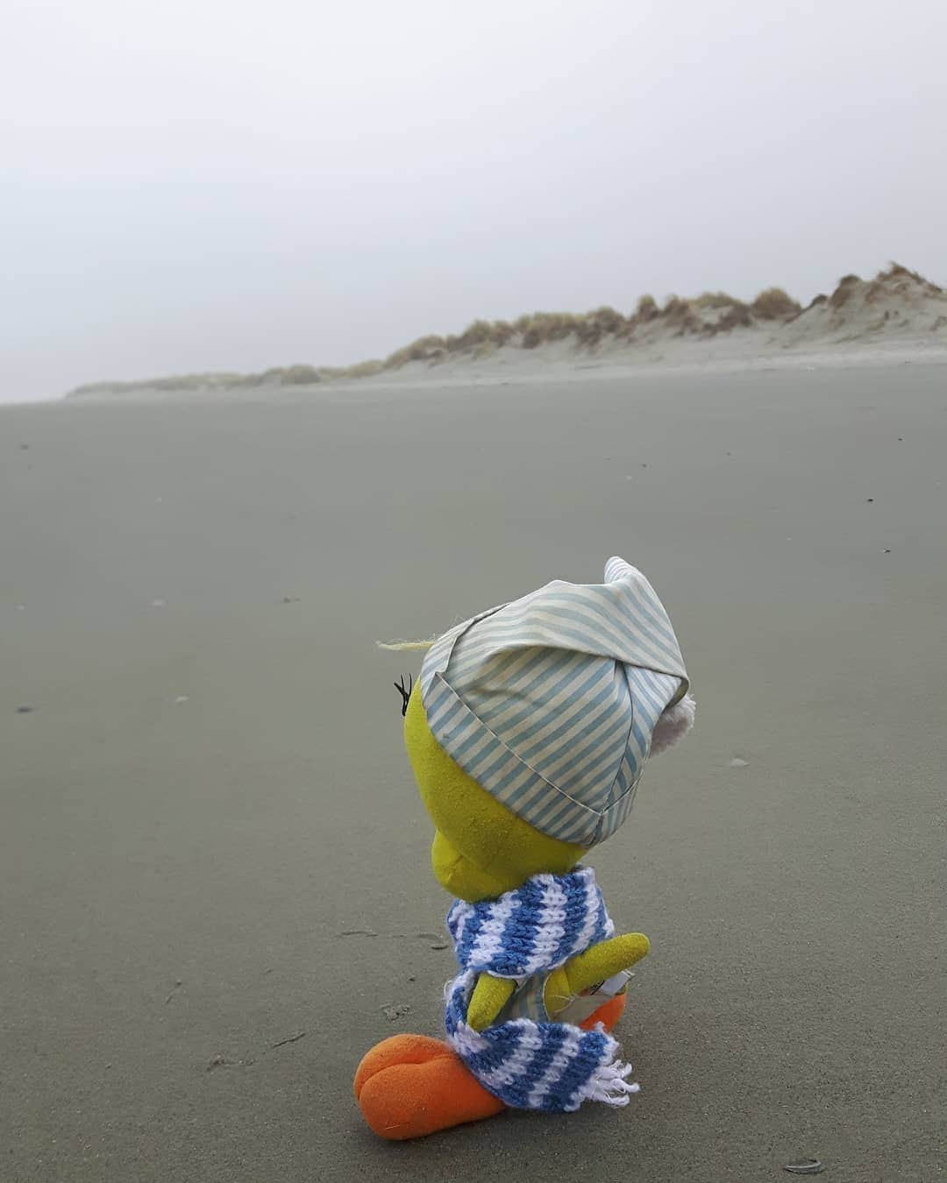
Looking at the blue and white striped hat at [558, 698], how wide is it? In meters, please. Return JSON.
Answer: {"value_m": 0.114}
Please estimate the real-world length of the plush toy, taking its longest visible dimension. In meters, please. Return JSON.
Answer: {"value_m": 0.251}
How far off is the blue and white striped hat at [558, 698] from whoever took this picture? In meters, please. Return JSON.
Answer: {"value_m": 0.718}
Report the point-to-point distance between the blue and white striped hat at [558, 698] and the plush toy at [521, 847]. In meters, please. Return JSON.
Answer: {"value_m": 0.069}
